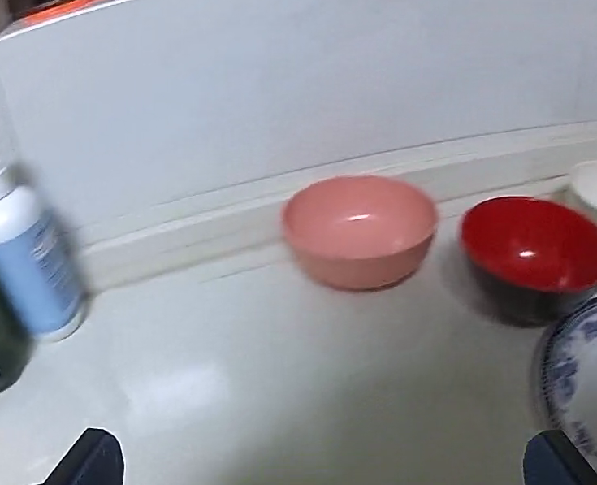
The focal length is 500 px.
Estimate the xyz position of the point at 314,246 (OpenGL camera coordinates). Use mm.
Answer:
(14, -3, -430)

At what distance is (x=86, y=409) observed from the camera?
0.324m

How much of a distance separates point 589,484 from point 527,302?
9.71 inches

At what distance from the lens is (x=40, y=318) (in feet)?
1.203

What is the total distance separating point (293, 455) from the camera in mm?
279

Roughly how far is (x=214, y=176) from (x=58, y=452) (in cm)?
26.1

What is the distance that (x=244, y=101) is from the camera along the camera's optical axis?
0.406 meters

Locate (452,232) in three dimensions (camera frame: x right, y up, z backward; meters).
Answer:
(0.144, 0.011, -0.456)

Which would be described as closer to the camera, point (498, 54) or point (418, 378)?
point (418, 378)

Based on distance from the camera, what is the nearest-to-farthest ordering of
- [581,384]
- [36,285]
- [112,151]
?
[581,384]
[36,285]
[112,151]

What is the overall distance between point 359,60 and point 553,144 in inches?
10.21

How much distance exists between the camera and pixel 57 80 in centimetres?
34.7

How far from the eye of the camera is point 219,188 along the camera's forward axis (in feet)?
1.447

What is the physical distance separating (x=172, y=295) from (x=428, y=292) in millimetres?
216

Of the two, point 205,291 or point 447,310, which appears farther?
point 205,291

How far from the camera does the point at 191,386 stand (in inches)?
13.15

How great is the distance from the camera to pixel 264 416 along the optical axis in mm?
306

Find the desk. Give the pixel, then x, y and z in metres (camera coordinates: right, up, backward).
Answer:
(248,383), at (-0.034, -0.096, -0.331)
